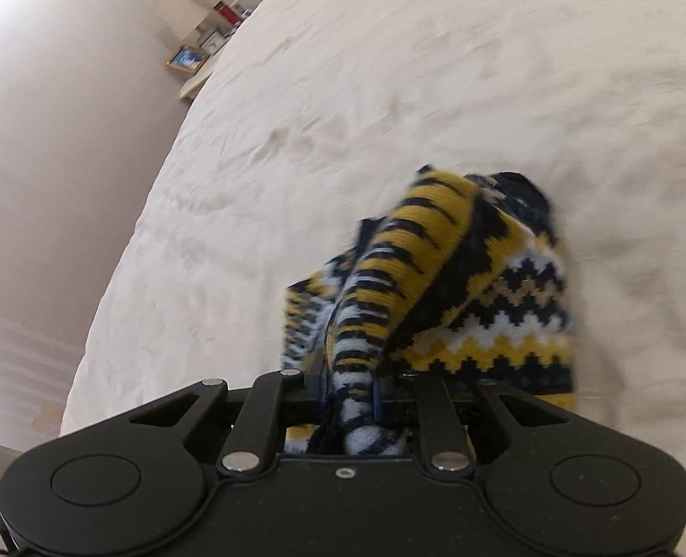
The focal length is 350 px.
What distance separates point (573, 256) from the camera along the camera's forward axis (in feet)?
0.668

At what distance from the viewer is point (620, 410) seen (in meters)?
0.152

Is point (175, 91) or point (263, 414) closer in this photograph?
point (263, 414)

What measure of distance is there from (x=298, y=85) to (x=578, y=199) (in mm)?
469

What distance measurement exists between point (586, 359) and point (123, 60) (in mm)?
1702

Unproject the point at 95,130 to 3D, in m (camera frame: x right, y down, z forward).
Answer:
(-0.951, -0.569, 1.024)

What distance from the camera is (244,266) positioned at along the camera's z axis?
41.0 cm

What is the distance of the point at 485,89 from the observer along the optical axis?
0.302m

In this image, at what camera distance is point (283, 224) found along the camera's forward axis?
40.2 cm

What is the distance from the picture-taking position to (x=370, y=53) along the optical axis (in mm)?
441

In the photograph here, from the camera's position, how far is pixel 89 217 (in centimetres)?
102.5

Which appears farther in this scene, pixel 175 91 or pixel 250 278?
pixel 175 91

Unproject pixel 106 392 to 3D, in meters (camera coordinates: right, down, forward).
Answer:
(-0.404, 0.191, 0.479)

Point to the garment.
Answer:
(438, 268)

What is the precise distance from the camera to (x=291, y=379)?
9.6 cm

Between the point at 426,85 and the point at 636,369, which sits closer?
the point at 636,369

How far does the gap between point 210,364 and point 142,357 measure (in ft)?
0.565

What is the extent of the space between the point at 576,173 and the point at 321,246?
24.6cm
